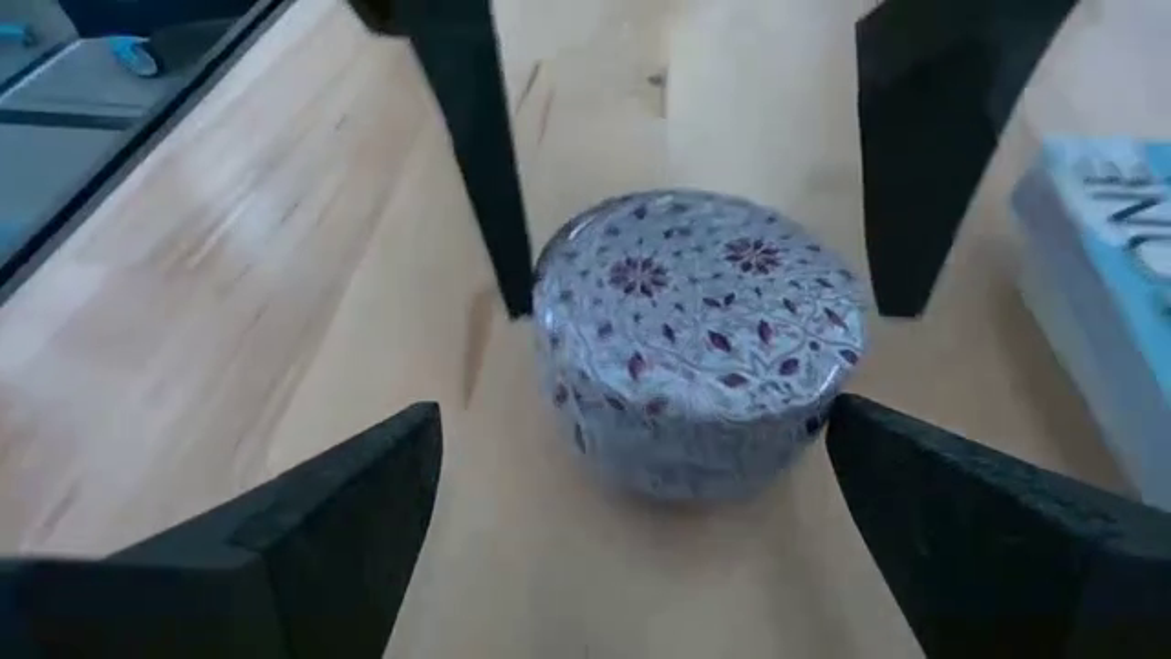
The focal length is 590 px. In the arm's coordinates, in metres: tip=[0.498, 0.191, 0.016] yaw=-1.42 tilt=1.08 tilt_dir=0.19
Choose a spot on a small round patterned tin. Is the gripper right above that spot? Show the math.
Small round patterned tin: at (698, 330)
Spot straight below the gripper: (641, 426)
Gap right in the picture: about 0.010 m
Gap up in the picture: about 0.007 m
Picture right, in the arm's axes = (cos(yaw), sin(yaw)) = (cos(-1.42), sin(-1.42)) = (0.150, -0.989)
Picture up, in the arm's axes = (-sin(yaw), cos(yaw)) = (0.989, 0.150)
Move = gap right * picture right + gap up * picture up = 0.010 * (0.150, -0.989) + 0.007 * (0.989, 0.150) = (0.008, -0.009) m
Target = tip + move = (0.498, 0.191) + (0.008, -0.009) = (0.506, 0.182) m
Distance to move = sqrt(0.008^2 + (-0.009)^2) = 0.012 m
Lined up (within 0.02 m)? 0.012 < 0.02, so yes
